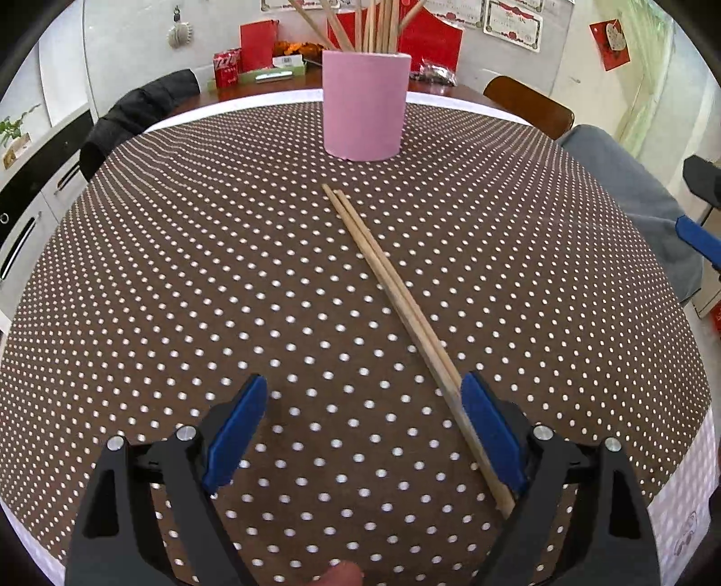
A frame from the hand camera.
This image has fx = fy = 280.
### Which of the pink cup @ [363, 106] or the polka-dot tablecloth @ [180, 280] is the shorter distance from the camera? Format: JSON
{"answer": "polka-dot tablecloth"}

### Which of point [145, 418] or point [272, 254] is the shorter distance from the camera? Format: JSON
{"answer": "point [145, 418]"}

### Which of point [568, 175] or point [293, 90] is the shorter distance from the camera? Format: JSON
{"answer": "point [568, 175]"}

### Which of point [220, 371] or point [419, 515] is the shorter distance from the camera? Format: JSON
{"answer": "point [419, 515]"}

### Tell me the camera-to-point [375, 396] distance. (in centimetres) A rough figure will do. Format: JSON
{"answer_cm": 13}

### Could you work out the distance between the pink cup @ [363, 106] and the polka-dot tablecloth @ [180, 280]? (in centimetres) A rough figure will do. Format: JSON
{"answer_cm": 20}

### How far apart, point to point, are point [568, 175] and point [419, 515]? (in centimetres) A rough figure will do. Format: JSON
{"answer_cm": 45}

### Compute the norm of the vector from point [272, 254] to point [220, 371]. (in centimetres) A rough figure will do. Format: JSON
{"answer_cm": 8}

